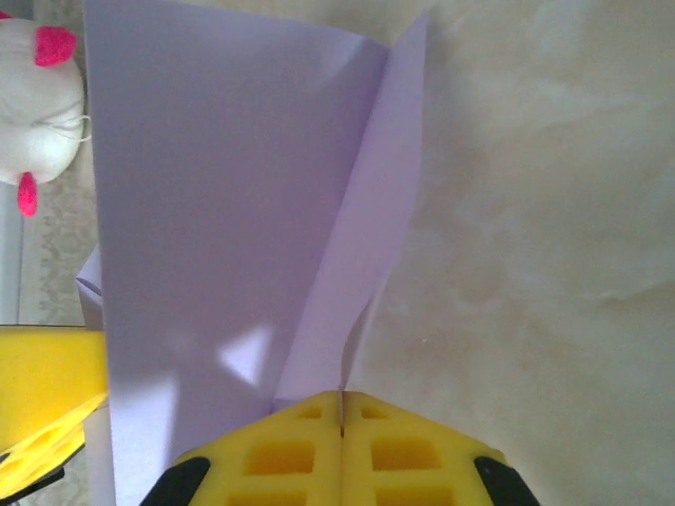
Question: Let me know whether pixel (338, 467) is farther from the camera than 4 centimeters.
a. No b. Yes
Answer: b

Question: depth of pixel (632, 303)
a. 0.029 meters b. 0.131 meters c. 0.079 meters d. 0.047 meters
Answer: c

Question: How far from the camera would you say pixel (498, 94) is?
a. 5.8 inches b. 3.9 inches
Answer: b

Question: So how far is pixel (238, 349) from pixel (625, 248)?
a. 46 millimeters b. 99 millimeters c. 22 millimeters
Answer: b

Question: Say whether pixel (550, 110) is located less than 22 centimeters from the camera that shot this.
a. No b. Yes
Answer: b

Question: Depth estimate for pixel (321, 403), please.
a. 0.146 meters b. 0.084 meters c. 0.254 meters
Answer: b

